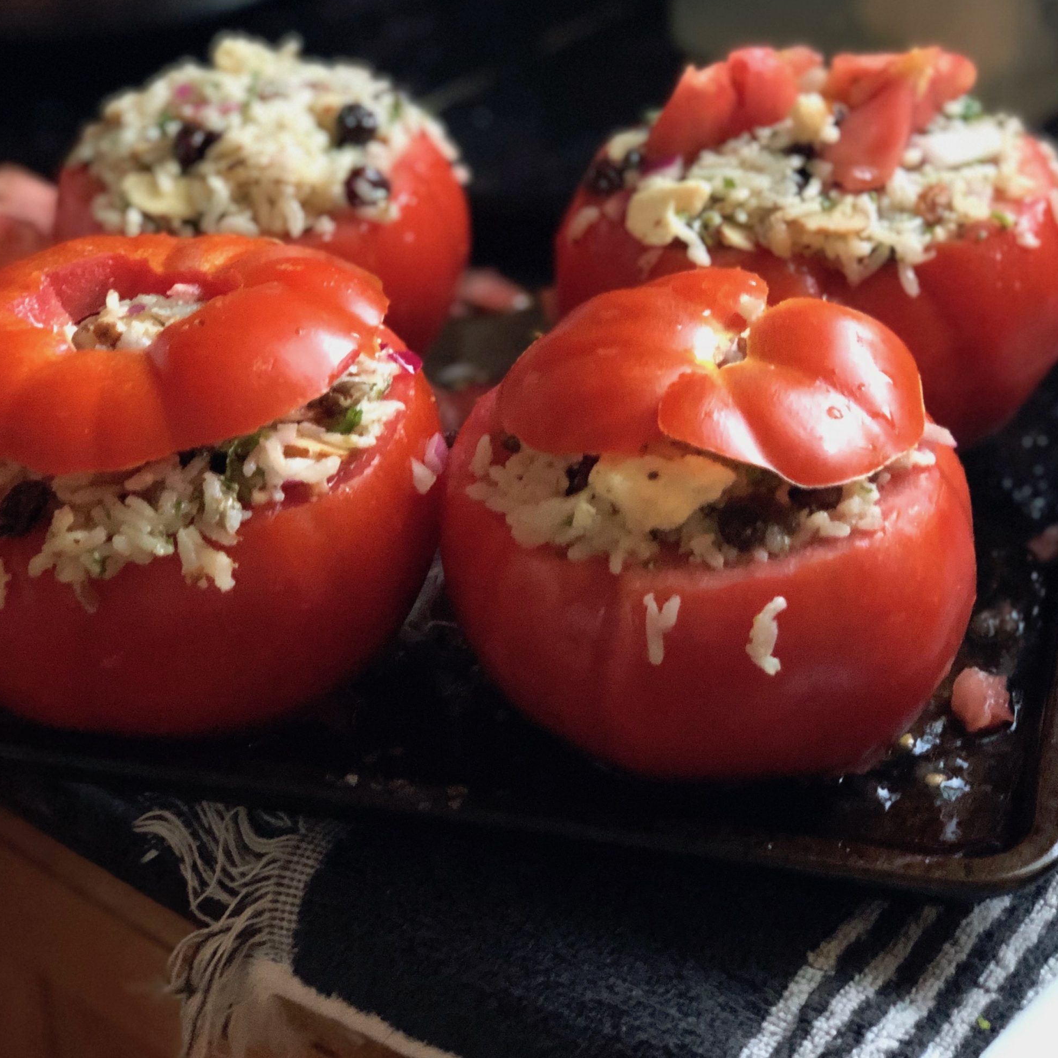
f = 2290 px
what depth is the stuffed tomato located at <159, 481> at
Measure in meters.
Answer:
0.37 m
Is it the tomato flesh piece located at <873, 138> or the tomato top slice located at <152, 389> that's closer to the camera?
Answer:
the tomato top slice
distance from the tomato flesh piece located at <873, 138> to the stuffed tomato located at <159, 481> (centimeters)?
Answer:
15 cm
